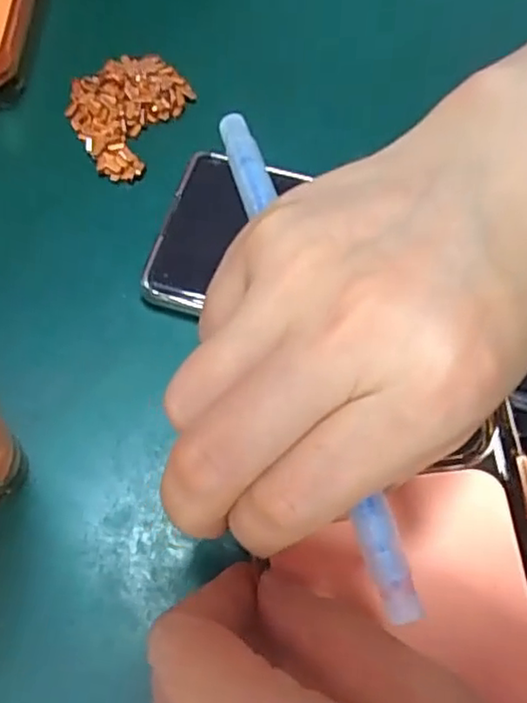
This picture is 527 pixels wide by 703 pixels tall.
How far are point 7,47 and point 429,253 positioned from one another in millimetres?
241

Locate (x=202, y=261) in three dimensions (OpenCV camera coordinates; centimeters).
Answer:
(-2.6, -3.5, 26.2)

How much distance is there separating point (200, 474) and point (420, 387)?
4.9 centimetres

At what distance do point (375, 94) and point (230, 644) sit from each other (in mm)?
701

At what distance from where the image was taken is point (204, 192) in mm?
275

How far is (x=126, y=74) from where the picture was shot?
0.305 meters

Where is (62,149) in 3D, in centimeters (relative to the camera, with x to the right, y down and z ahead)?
(-9.2, -9.0, 29.1)

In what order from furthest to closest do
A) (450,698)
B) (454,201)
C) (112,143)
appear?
1. (112,143)
2. (454,201)
3. (450,698)

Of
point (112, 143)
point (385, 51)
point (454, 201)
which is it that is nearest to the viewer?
point (454, 201)

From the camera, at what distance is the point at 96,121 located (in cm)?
29.5

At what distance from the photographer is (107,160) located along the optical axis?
285 mm

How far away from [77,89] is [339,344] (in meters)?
0.228

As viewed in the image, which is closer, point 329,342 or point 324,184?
point 329,342

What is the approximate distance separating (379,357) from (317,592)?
6.9 centimetres

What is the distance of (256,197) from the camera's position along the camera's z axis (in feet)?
0.633

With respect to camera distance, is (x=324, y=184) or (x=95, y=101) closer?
(x=324, y=184)

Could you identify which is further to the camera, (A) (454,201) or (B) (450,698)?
(A) (454,201)

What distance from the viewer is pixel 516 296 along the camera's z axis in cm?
15.1

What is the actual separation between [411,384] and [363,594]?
5.9cm

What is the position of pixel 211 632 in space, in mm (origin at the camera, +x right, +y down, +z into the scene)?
(-12, 66, 143)

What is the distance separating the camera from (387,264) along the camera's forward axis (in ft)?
0.474

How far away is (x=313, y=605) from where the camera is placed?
161 millimetres

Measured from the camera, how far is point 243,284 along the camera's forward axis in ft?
0.521
